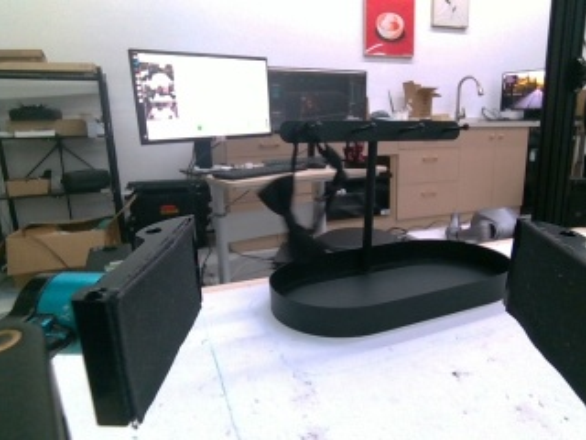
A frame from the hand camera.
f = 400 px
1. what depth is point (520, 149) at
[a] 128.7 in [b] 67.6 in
a
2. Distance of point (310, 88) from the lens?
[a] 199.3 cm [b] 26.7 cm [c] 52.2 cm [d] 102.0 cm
a
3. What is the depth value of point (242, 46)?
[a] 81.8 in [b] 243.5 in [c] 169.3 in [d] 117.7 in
d
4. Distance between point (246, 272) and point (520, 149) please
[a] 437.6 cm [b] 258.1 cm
b
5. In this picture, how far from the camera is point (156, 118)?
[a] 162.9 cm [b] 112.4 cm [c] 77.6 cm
a
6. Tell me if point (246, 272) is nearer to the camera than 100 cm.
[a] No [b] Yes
a
